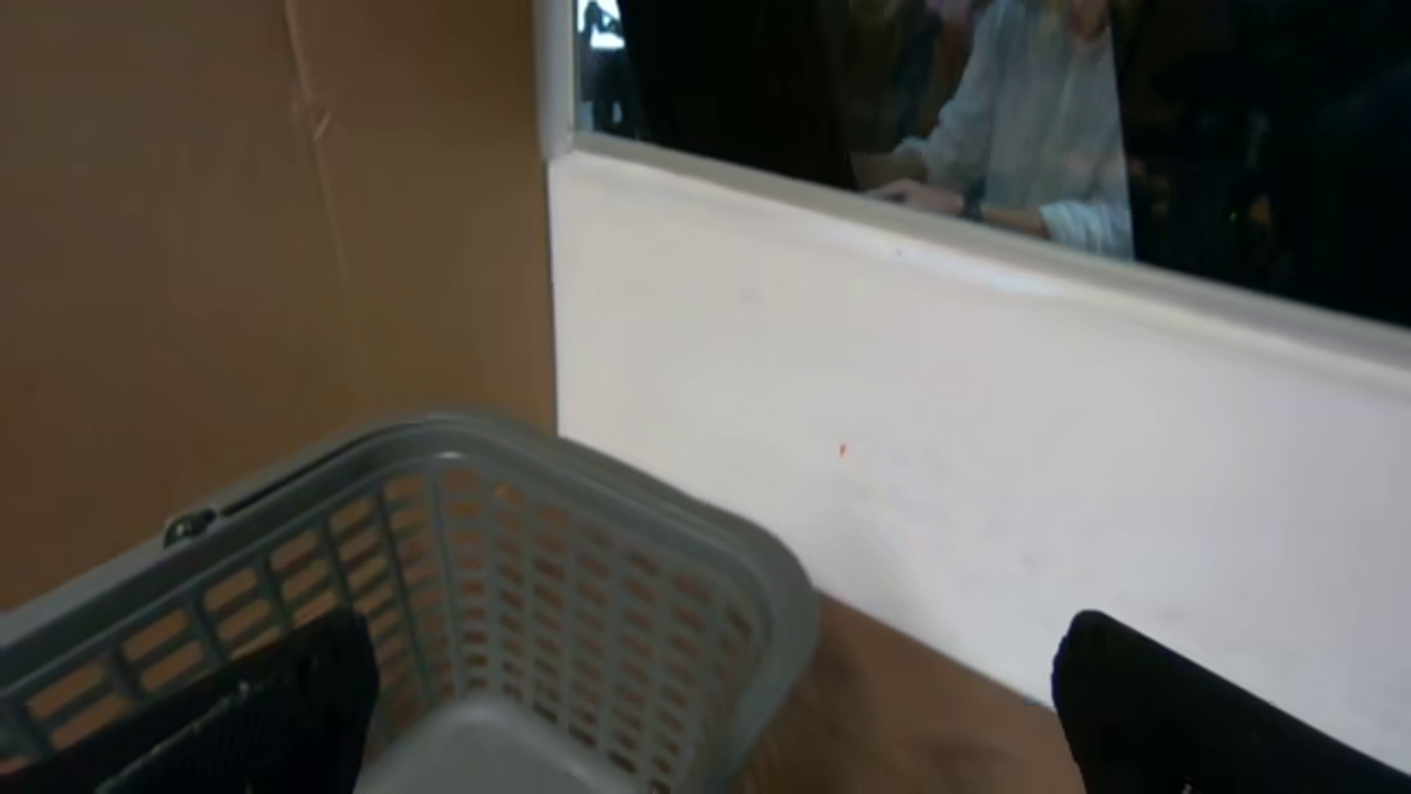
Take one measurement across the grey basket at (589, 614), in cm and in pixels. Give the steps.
Physical span ~ 35.6 cm
Edges: (27, 604), (816, 604)
Span in pixels = 816 - 27 = 789 px
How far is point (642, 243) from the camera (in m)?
0.68
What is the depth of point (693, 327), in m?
0.69
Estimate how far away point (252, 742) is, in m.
0.08
